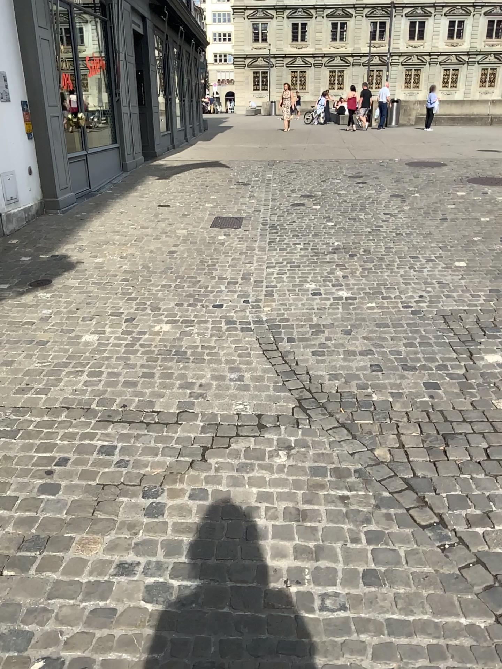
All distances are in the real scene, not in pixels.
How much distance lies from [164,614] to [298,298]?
298cm

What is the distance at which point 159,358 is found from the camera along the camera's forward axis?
349 cm

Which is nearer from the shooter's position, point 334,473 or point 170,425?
point 334,473

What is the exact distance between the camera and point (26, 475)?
239cm

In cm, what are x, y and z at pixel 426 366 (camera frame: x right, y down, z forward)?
(107, 23, 337)

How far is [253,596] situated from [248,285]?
10.3ft

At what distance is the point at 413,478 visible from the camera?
2.44 meters

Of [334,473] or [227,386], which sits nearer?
[334,473]

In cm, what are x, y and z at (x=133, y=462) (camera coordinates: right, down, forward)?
(-53, 61, 252)

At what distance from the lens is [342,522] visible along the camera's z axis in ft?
7.19

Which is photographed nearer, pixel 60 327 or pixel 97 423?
pixel 97 423

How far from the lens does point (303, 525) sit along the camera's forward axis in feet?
7.15

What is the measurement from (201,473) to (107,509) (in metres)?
0.44

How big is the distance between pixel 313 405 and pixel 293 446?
1.33 feet

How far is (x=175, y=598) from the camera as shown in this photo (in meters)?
1.83

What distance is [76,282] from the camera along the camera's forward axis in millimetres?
4770

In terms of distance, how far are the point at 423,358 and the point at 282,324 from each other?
1018 millimetres

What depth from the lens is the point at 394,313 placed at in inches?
162

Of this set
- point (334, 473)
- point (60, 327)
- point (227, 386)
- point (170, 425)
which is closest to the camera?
point (334, 473)

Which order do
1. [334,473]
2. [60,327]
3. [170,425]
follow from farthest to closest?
[60,327] > [170,425] > [334,473]

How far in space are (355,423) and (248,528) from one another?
92cm

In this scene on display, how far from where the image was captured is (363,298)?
4434mm

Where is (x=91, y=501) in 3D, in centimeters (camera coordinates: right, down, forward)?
(-64, 71, 225)
